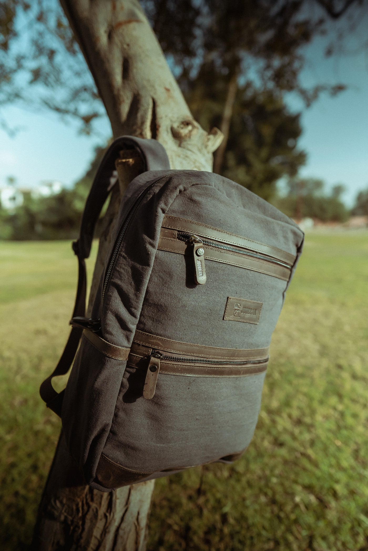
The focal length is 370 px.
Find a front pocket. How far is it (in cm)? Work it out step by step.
Pixel: (190, 360)
Edge pixels: (128, 358), (267, 362)
Apparent size = √((267 - 128)² + (362 - 358)²) = 139 px
Actual size ≈ 18.0 cm
Depth = focal length × actual size / apparent size = 370 × 18.0 / 139 = 47.9 cm
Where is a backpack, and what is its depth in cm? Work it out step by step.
Pixel: (172, 323)
Edge pixels: (131, 483), (208, 172)
Apparent size = √((208 - 131)² + (483 - 172)²) = 320 px
Actual size ≈ 41.5 cm
Depth = focal length × actual size / apparent size = 370 × 41.5 / 320 = 48.0 cm
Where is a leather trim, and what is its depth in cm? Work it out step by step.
Pixel: (130, 476)
Edge pixels: (95, 477), (243, 453)
Apparent size = √((243 - 95)² + (477 - 453)²) = 150 px
Actual size ≈ 19.5 cm
Depth = focal length × actual size / apparent size = 370 × 19.5 / 150 = 48.1 cm
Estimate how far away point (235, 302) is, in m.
0.489
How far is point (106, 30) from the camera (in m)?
0.639
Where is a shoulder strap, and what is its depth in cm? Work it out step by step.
Pixel: (84, 244)
Edge pixels: (46, 405), (130, 136)
Apparent size = √((130 - 46)² + (405 - 136)²) = 282 px
Actual size ≈ 46.9 cm
Depth = focal length × actual size / apparent size = 370 × 46.9 / 282 = 61.5 cm
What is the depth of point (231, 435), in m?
0.545
